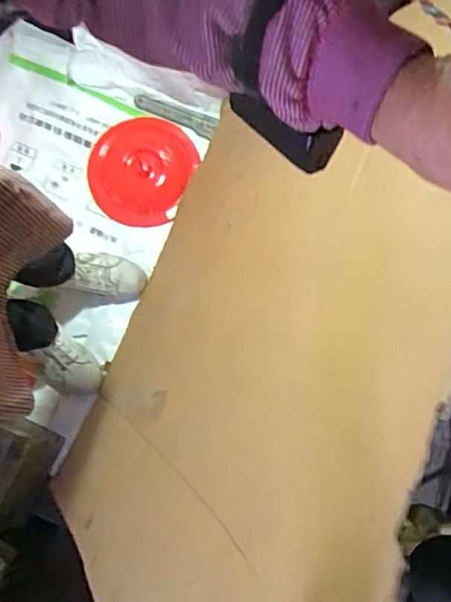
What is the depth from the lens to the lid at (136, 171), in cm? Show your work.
Opposite edges: (87, 164), (199, 163)
Real span parallel to the image plane ~ 26.3 cm
Span in the image = sqrt((199 - 87)**2 + (164 - 163)**2) = 112 px
Focal length ~ 540 px
Depth = focal length * real span / span in the image = 540 * 26.3 / 112 = 126.8 cm
